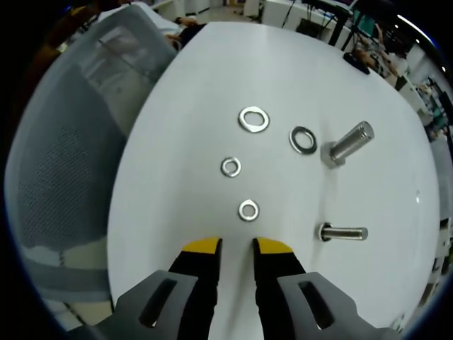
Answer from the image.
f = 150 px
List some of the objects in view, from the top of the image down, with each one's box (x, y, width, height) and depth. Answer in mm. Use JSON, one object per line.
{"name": "silver metal washer", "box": [239, 106, 31, 27], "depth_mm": 155}
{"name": "silver metal bolt", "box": [321, 121, 53, 48], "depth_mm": 132}
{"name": "silver metal washer", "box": [289, 126, 29, 29], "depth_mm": 150}
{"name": "silver metal washer", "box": [221, 157, 20, 21], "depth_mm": 141}
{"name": "silver metal washer", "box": [239, 199, 20, 23], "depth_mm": 133}
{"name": "silver metal bolt", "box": [317, 222, 51, 20], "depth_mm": 112}

